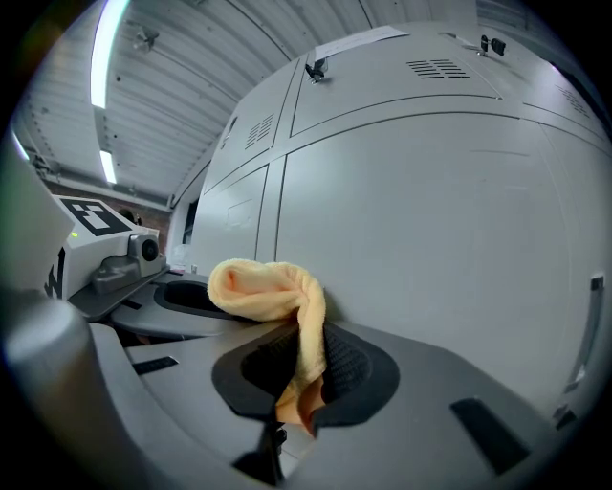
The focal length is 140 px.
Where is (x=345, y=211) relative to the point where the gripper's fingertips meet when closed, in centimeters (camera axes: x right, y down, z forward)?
(3.7, -7.9, 0.3)

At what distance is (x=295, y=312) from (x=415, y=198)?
0.391 ft

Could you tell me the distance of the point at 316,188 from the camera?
0.127 metres

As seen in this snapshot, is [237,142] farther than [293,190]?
Yes

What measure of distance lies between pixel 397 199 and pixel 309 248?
7.8 centimetres

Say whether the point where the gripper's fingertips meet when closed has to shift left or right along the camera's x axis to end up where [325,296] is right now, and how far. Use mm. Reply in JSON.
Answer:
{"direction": "right", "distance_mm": 21}

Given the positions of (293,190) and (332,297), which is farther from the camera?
(293,190)

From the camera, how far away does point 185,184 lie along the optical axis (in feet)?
8.567

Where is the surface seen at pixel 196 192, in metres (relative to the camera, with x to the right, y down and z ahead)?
(-2.575, -1.221, 2.762)

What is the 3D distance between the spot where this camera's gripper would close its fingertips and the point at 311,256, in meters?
0.047

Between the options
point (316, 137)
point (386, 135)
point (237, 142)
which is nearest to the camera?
point (386, 135)

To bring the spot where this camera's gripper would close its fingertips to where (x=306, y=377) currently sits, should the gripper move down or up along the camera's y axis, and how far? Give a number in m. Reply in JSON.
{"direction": "down", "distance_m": 0.039}

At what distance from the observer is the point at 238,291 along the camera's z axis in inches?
3.93

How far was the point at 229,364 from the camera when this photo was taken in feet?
0.141

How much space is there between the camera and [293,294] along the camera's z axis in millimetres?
105

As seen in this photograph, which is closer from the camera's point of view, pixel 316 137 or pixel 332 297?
pixel 332 297

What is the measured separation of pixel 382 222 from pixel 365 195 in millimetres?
25

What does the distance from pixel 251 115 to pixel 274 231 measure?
1.117 feet

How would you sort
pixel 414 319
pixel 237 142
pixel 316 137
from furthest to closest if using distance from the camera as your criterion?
pixel 237 142 → pixel 316 137 → pixel 414 319

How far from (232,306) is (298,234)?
0.079 m

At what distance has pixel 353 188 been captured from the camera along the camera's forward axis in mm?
108

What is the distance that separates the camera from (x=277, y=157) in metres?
0.167

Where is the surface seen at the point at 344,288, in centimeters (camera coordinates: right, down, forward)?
(2.7, 3.1, 10.1)

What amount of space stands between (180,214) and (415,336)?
4.682 metres

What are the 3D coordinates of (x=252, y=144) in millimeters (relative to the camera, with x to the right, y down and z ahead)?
(-97, -181, 218)

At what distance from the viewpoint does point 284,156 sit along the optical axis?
0.526 feet

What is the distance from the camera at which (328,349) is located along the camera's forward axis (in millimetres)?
87
